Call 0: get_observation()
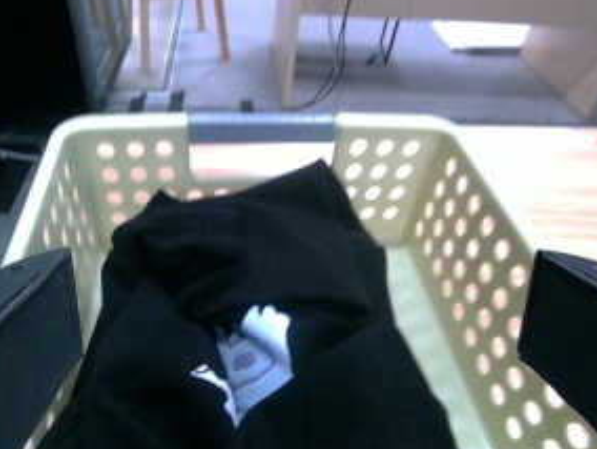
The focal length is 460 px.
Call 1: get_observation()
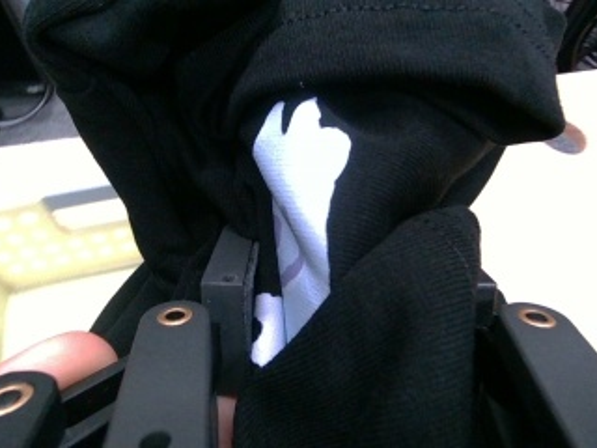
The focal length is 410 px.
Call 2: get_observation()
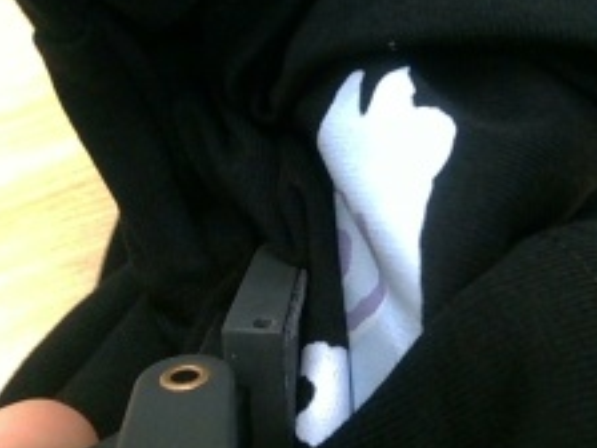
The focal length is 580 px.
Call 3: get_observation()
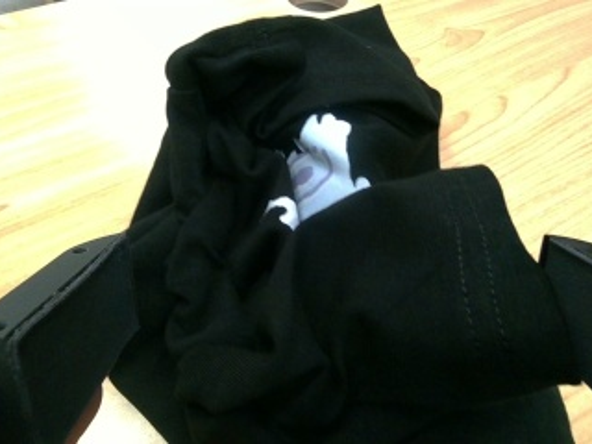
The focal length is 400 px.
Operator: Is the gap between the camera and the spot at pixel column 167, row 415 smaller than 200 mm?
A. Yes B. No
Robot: A
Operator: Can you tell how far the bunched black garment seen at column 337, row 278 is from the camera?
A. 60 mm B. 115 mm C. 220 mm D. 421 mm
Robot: B
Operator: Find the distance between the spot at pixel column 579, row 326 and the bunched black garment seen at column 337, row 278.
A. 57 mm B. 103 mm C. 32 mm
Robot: A
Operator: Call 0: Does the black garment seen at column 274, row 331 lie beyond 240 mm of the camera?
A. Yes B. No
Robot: B
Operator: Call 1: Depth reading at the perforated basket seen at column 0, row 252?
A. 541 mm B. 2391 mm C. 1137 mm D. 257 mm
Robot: D
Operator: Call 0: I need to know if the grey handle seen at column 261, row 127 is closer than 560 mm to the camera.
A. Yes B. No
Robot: A
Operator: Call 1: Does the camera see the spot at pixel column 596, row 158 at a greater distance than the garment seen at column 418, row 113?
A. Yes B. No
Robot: A
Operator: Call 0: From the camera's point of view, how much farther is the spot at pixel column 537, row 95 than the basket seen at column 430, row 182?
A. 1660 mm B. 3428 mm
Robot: A
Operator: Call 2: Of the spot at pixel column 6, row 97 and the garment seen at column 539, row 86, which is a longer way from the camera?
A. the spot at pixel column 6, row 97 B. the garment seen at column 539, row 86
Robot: A
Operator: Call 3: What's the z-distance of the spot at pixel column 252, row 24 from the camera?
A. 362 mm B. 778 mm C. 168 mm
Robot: C
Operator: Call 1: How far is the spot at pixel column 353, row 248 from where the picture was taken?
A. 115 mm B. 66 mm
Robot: B
